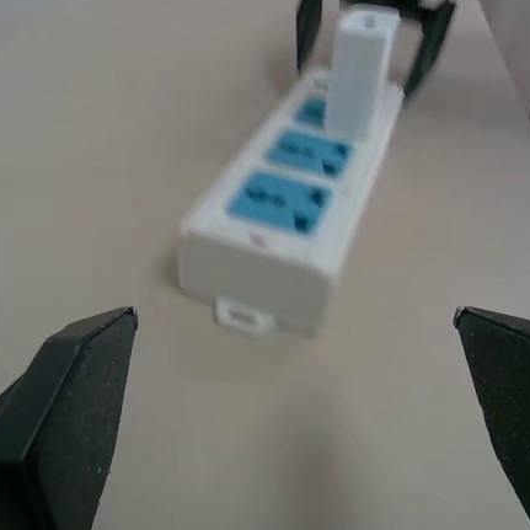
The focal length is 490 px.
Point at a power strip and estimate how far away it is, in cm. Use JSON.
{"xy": [265, 244], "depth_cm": 17.2}
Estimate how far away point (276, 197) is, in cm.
19.4
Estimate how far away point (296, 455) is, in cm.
14.9
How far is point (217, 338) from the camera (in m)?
0.183
